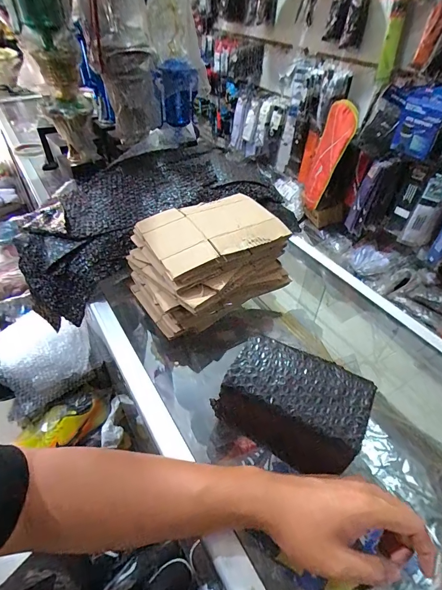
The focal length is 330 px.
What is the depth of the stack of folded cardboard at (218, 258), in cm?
54.7
